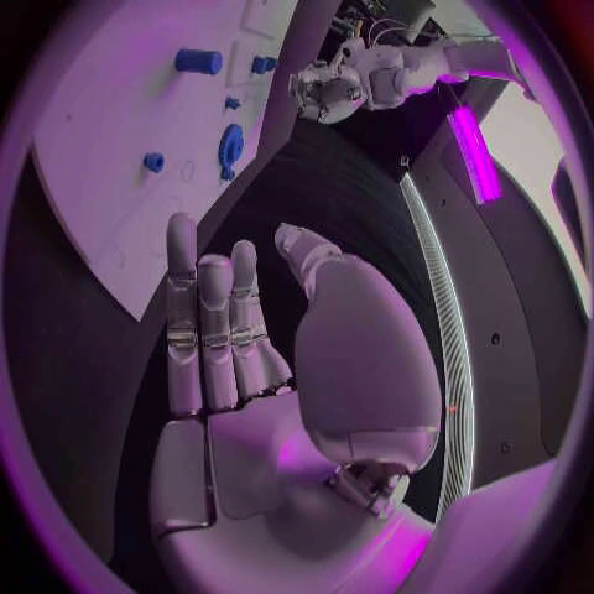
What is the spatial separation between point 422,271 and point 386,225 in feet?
1.774

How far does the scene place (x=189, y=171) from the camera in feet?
0.555

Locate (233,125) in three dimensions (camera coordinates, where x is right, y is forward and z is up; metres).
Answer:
(-0.093, 0.200, 0.217)

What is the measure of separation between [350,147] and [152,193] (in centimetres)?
259.0

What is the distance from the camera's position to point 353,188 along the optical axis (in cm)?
145.9

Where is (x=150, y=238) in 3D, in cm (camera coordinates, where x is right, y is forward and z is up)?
(-16.2, 14.5, 5.4)

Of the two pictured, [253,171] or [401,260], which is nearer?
[253,171]

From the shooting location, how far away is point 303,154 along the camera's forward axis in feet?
4.678

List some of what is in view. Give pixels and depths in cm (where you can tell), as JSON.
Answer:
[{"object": "board", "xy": [111, 149]}, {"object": "disc", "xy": [230, 141], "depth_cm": 20.9}]

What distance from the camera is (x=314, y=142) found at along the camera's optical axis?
1.605 meters

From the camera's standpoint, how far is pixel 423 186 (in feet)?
5.399

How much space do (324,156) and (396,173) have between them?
1536 millimetres

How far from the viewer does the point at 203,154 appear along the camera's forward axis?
0.584 ft

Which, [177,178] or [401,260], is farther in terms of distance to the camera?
[401,260]

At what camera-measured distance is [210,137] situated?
0.175 meters

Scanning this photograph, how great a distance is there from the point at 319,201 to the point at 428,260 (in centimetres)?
131.3

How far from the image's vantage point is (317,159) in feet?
4.813

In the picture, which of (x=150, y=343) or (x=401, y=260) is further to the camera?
(x=401, y=260)
